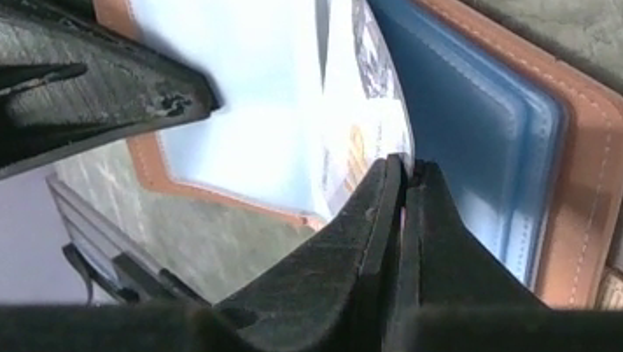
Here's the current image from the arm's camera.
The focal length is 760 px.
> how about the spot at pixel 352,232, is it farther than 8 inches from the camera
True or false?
False
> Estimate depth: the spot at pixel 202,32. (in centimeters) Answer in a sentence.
From where the picture was taken, the spot at pixel 202,32 is about 20.8 centimeters away.
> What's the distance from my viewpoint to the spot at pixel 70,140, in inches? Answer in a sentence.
The range from the camera to the spot at pixel 70,140 is 9.3 inches.
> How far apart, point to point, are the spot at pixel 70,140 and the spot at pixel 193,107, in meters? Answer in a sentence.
The straight-line distance between the spot at pixel 70,140 and the spot at pixel 193,107 is 0.041 meters.
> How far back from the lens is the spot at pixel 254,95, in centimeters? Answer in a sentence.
Seen from the camera, the spot at pixel 254,95 lies at a depth of 21.4 centimeters.
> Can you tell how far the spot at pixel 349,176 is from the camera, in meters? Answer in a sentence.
The depth of the spot at pixel 349,176 is 0.186 meters.
